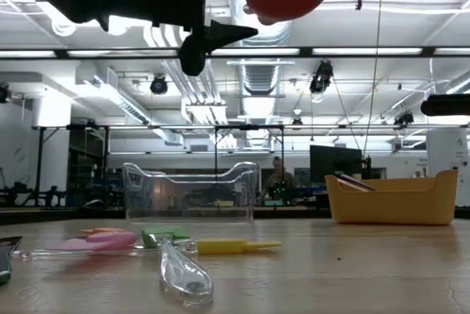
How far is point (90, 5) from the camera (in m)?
0.377
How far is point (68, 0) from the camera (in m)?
0.383
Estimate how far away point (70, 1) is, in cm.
38.5
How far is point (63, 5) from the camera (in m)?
0.390
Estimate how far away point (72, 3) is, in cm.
38.9
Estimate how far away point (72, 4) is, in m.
0.390
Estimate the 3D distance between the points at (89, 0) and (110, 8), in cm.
2.4
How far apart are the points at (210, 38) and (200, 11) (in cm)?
3.7
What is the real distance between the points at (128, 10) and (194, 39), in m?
0.094
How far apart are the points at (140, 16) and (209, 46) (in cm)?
9.6
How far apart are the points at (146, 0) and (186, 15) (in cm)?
5.0
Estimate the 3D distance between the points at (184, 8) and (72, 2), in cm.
13.9
